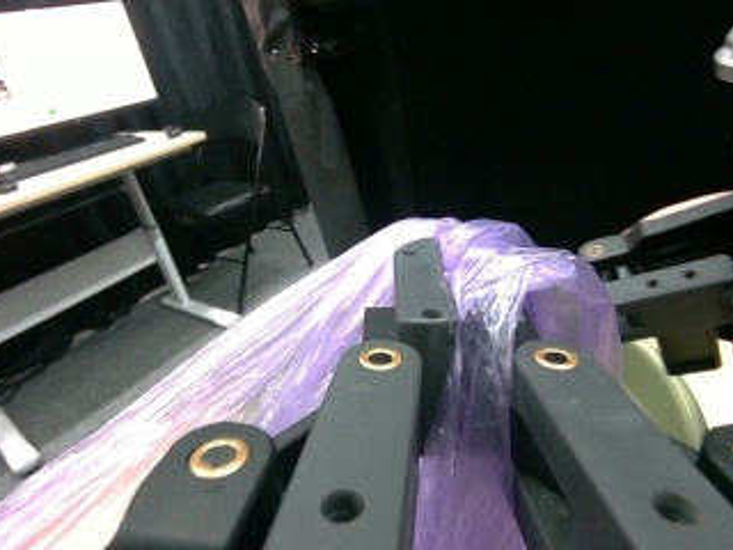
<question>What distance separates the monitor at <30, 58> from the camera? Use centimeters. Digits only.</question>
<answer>165.3</answer>
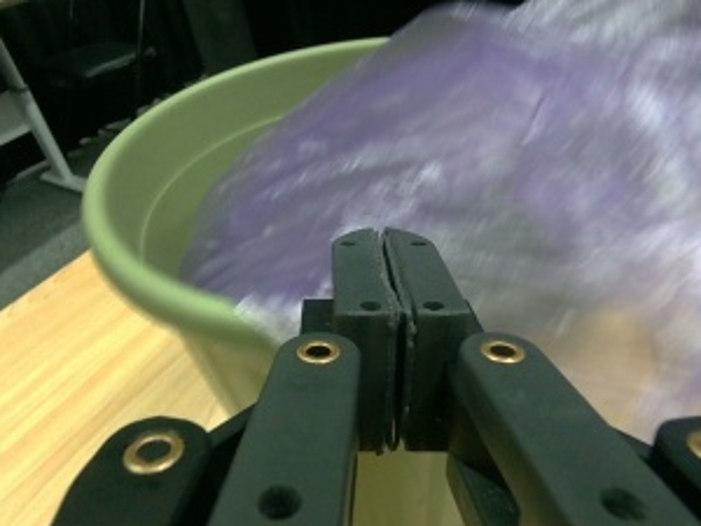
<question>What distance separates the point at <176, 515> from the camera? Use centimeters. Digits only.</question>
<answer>5.0</answer>
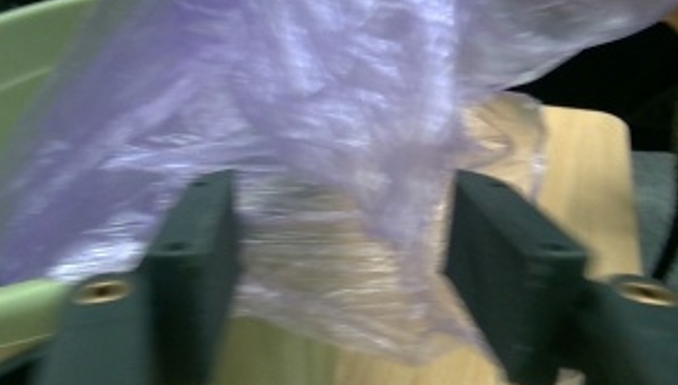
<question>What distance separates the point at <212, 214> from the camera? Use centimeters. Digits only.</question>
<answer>8.7</answer>
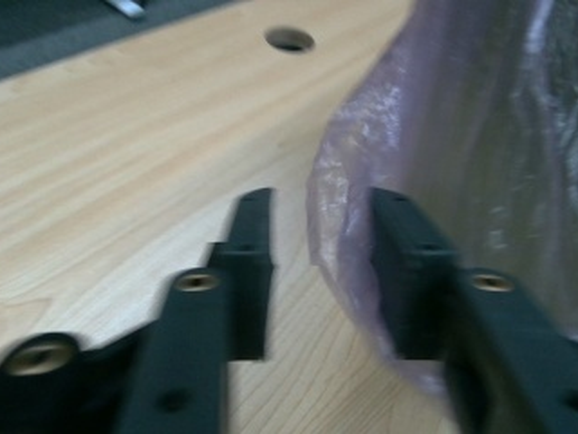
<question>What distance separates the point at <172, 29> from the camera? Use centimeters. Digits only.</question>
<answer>36.7</answer>
